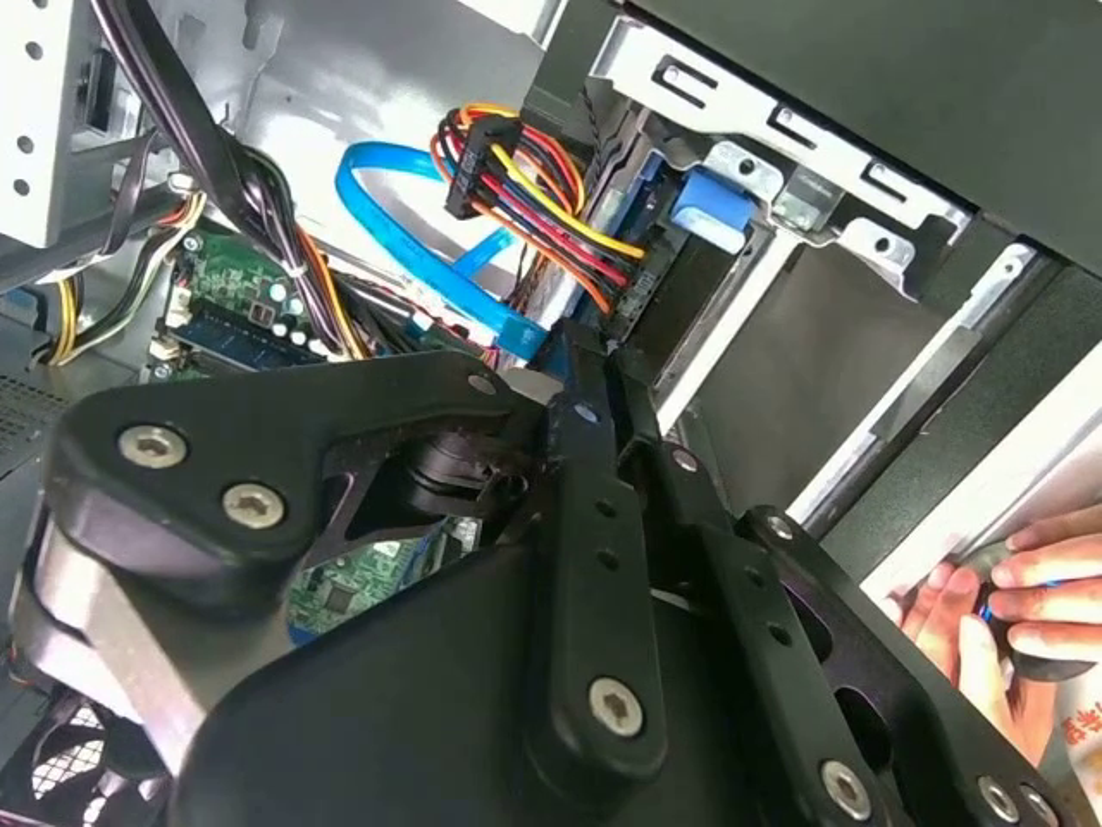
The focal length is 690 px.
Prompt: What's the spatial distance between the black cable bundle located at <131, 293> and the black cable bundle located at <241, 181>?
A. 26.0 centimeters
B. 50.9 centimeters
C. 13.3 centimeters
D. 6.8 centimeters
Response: C

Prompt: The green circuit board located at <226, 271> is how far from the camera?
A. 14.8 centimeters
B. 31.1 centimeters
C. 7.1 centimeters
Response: B

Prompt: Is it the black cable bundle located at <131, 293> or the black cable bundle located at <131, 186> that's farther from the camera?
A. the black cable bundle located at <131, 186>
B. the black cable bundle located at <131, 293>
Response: B

